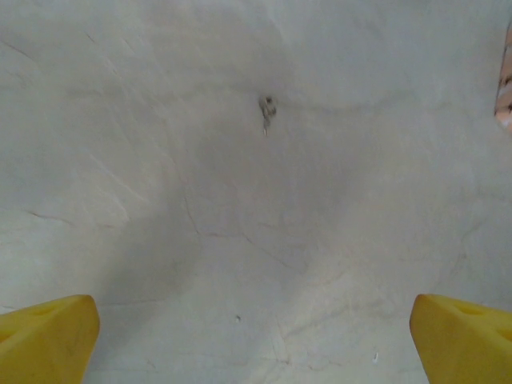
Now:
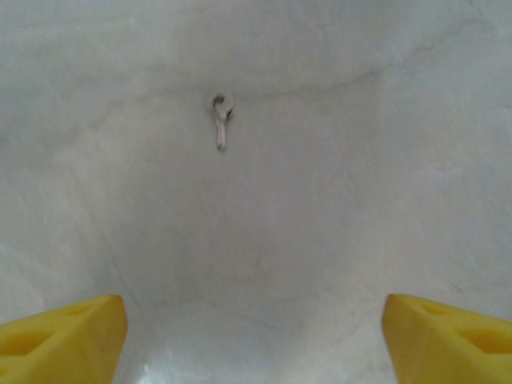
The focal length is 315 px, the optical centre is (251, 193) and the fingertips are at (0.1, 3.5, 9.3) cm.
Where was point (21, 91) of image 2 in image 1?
[138, 62]
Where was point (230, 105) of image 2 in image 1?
[275, 105]
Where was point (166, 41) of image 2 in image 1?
[238, 54]
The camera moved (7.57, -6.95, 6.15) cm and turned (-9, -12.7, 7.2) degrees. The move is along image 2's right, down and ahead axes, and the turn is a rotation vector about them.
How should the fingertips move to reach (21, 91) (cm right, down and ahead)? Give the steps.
Same point in image 1: (138, 62)
Lens distortion: small
With the camera's turn undone = (138, 62) rotated by (9, 12.7, -7.2) degrees = (188, 21)
Parallax in x = 188 - 21 = 167 px
Pixels from centre = 188 - 251 = -63 px
Depth = (focal length * move right - pixels from centre * move ahead) / parallax = (315 * 7.57 - (-63) * 6.15) / 167 = (2384.55 - (-387.45)) / 167 = 2772 / 167 = 16.6 cm
Right of the camera ≈ -12.3 cm
Down from the camera ≈ -5.4 cm
Offset = (right, down, depth) - fingertips = (-12.3, -5.4, 16.6) - (0.1, 3.5, 9.3) = (-12.4, -8.9, 7.3) cm
Between the fingers? no
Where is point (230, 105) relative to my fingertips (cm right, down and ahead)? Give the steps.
Same point in image 1: (275, 105)
Lens distortion: small
With the camera's turn undone = (275, 105) rotated by (9, 12.7, -7.2) degrees = (335, 36)
Parallax in x = 335 - 230 = 105 px
Pixels from centre = 335 - 251 = 84 px
Depth = (focal length * move right - pixels from centre * move ahead) / parallax = (315 * 7.57 - 84 * 6.15) / 105 = (2384.55 - 516.6) / 105 = 1867.95 / 105 = 17.8 cm
Right of the camera = (x - centre x) * depth / focal length = (230 - 251) * 17.8 / 315 = -1.2 cm
Down from the camera = (y - centre y) * depth / focal length = (105 - 193) * 17.8 / 315 = -5.0 cm
Offset = (right, down, depth) - fingertips = (-1.2, -5.0, 17.8) - (0.1, 3.5, 9.3) = (-1.3, -8.5, 8.5) cm
Between the fingers? no
